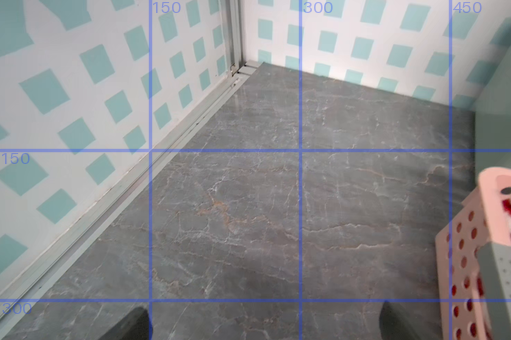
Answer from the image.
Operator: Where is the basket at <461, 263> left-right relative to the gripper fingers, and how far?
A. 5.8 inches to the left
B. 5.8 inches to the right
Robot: B
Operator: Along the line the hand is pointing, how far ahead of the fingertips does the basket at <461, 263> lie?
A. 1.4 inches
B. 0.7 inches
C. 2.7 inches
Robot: C
